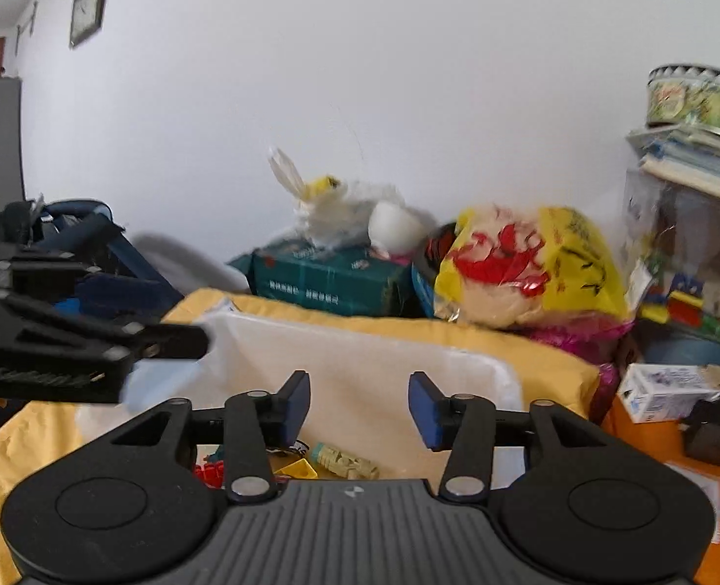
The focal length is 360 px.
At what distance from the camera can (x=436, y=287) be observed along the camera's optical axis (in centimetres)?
43.3

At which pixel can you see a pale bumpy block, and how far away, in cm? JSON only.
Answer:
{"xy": [347, 461], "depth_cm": 30.4}

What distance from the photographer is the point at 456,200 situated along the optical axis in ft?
2.003

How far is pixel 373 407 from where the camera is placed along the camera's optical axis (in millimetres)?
291

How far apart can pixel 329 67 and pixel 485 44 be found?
293mm

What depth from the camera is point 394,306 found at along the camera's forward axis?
535mm

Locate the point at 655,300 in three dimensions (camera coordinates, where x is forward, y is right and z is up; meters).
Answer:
(0.317, 0.338, -0.008)

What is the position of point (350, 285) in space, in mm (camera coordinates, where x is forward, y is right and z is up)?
(545, -14, 10)

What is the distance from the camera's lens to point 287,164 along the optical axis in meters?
0.482

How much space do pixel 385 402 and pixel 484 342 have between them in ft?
0.567

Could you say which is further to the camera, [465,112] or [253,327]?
[465,112]

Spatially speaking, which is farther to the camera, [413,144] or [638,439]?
[413,144]

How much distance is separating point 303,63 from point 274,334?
1.907 ft

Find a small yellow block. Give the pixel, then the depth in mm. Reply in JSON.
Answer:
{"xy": [300, 469], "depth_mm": 286}

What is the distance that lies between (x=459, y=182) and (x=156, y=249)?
91.2cm

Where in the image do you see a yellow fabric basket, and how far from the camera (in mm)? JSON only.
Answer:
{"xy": [535, 356], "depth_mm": 344}

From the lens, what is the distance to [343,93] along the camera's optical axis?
61.4 centimetres

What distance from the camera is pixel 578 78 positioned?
43.6cm

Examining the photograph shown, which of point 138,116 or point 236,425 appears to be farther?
point 138,116

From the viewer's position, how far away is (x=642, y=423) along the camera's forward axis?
0.240 m
